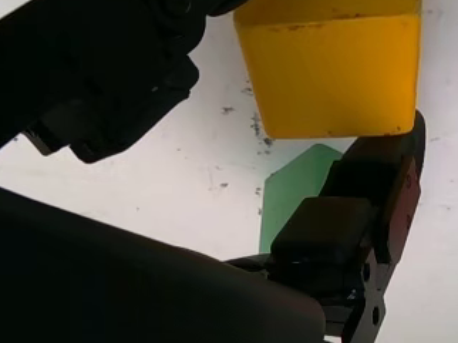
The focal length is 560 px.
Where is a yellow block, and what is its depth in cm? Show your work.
Location: (334, 17)
Edges: (235, 25), (420, 16)
Size in pixels = √((420 - 235)² + (25 - 16)²) = 185 px
Physical size ≈ 4.5 cm
Distance from the camera = focal length × physical size / size in pixels = 560 × 4.5 / 185 = 13.6 cm
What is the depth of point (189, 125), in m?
0.256
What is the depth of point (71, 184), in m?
0.311
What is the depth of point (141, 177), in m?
0.298
